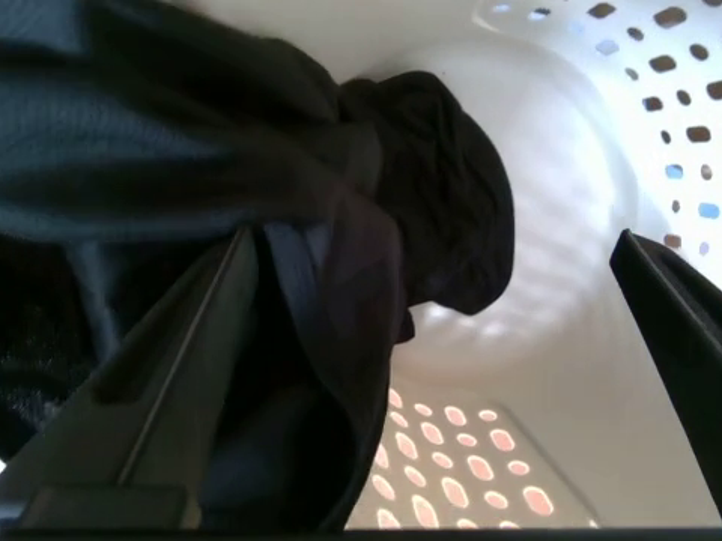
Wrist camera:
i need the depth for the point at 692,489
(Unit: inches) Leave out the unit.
12.7
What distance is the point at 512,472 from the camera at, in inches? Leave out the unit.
14.2
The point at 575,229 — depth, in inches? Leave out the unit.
18.7
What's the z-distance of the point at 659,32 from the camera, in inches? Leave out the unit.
12.6
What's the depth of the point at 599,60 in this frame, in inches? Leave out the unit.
15.3
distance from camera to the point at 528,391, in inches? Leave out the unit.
17.6
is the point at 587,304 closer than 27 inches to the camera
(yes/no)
Yes.
